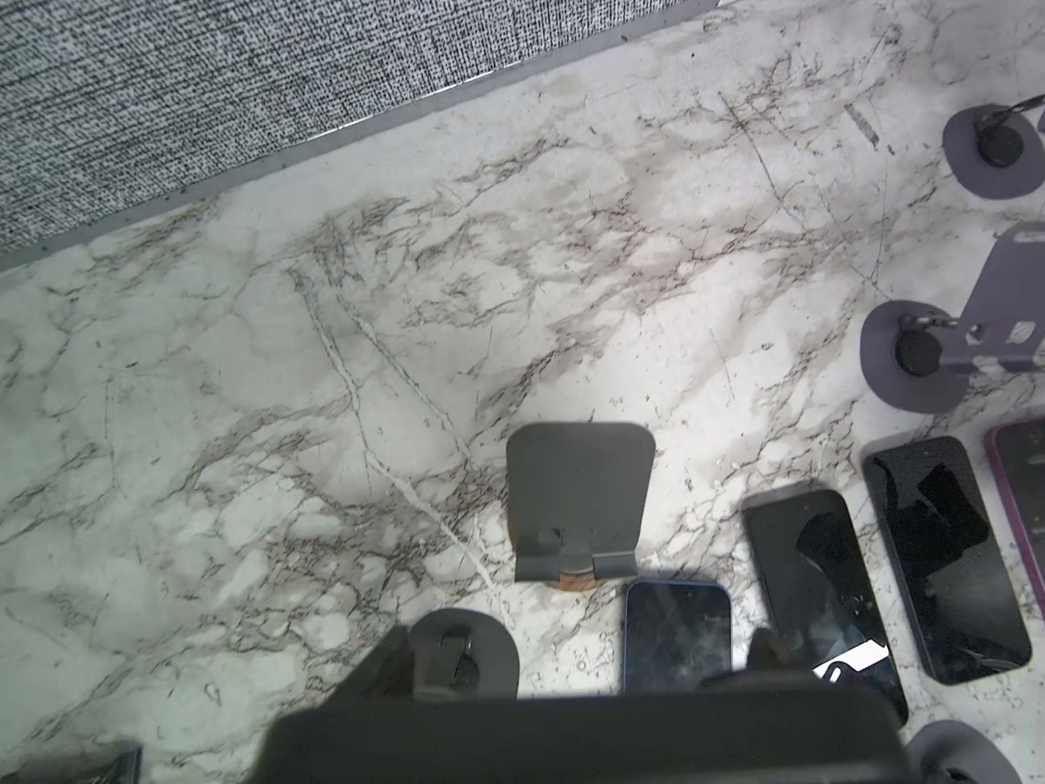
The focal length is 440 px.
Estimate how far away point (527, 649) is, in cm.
28.9
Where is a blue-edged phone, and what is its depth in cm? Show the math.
Position in the image: (678, 634)
Edges: (622, 635), (731, 635)
Span in pixels = 731 - 622 = 109 px
Real span ≈ 7.1 cm
Depth = focal length * real span / span in pixels = 440 * 7.1 / 109 = 28.7 cm
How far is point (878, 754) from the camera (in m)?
0.062
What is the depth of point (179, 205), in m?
0.340
